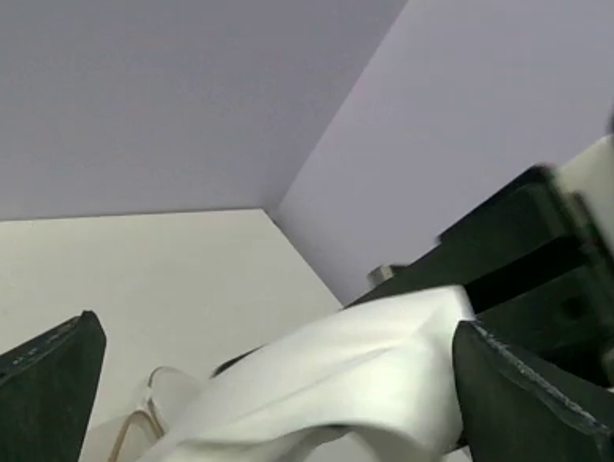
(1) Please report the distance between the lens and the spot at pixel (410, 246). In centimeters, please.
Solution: 100.9 cm.
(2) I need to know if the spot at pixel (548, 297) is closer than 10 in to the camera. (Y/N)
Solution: Y.
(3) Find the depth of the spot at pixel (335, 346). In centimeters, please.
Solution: 17.2 cm.
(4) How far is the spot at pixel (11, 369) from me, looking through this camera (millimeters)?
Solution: 105 mm.
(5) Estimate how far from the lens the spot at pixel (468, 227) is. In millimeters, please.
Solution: 203 mm.
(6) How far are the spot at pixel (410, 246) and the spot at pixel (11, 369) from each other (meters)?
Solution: 0.929 m.
